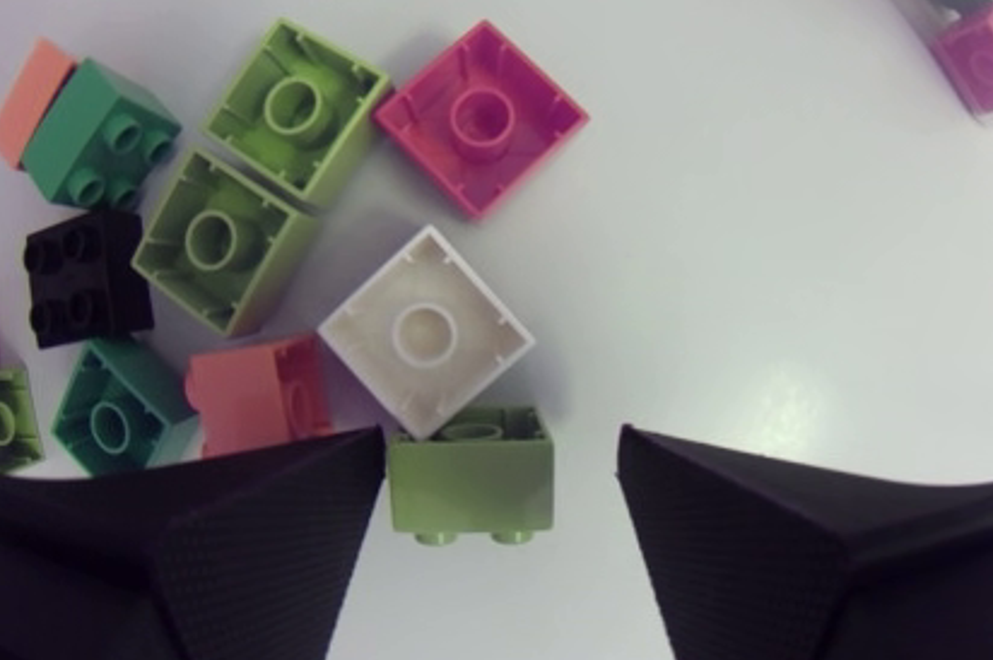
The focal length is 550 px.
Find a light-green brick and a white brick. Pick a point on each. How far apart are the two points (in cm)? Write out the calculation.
Light-green brick: pixel (471, 475), depth ≈ 10.1 cm
White brick: pixel (427, 333), depth ≈ 10.9 cm
Gap across the image ≈ 2.8 cm
Depth gap = 10.9 − 10.1 = 0.8 cm
Total distance = √(gap across the image² + depth gap²) = √(2.8² + 0.8²) = 2.9 cm
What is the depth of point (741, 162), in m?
0.132
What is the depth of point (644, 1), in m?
0.130
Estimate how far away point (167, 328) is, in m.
0.125
